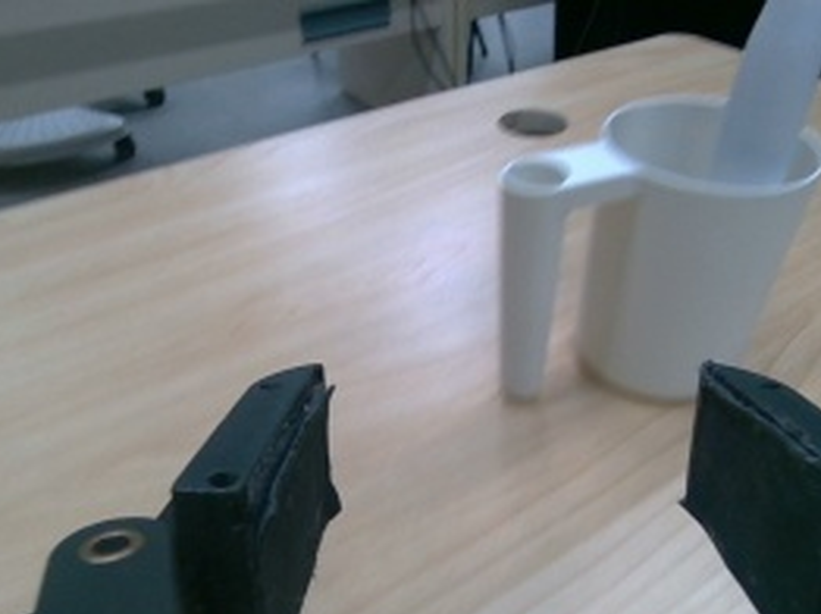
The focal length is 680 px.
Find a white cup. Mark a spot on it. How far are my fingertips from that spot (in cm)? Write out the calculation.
Where the fingertips would meet: pixel (497, 421), depth ≈ 11.4 cm
White cup: pixel (697, 261), depth ≈ 22.9 cm
Forward = object depth − fingertip depth = 22.9 − 11.4 = 11.5 cm
Right of the fingertips ≈ 7.7 cm
Down from the fingertips ≈ -4.6 cm
Total distance = √(forward² + right² + down²) = √(11.5² + 7.7² + (-4.6)²) = 14.6 cm
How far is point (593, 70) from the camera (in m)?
0.556
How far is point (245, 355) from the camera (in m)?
0.299
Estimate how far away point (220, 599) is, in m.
0.071
